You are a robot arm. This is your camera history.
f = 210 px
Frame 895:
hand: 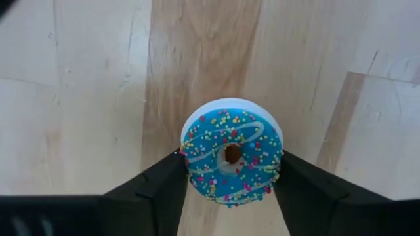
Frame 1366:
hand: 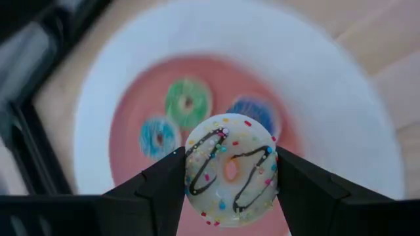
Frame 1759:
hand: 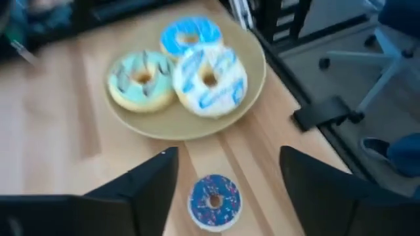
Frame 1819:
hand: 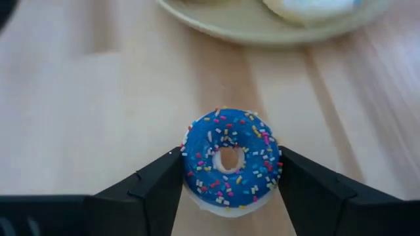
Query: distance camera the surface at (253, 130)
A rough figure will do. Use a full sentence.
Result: The camera is separated from the surface at (253, 130) by 10 centimeters.
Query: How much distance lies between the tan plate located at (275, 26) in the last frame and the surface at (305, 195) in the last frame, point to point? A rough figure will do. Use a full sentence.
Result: The actual distance between the tan plate located at (275, 26) in the last frame and the surface at (305, 195) in the last frame is close to 11 centimeters.
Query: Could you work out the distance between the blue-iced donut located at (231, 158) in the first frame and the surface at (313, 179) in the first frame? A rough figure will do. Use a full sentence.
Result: The actual distance between the blue-iced donut located at (231, 158) in the first frame and the surface at (313, 179) in the first frame is close to 4 centimeters.
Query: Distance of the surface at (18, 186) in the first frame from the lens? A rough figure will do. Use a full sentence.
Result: The depth of the surface at (18, 186) in the first frame is 12 centimeters.
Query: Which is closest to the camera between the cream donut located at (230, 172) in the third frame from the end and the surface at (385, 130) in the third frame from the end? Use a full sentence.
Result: Looking at the cream donut located at (230, 172) in the third frame from the end and the surface at (385, 130) in the third frame from the end, what sits nearer the lens is the cream donut located at (230, 172) in the third frame from the end.
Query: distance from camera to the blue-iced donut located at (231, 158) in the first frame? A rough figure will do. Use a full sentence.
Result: From where the picture was taken, the blue-iced donut located at (231, 158) in the first frame is about 9 centimeters away.
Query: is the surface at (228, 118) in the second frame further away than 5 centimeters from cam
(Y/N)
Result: Y.
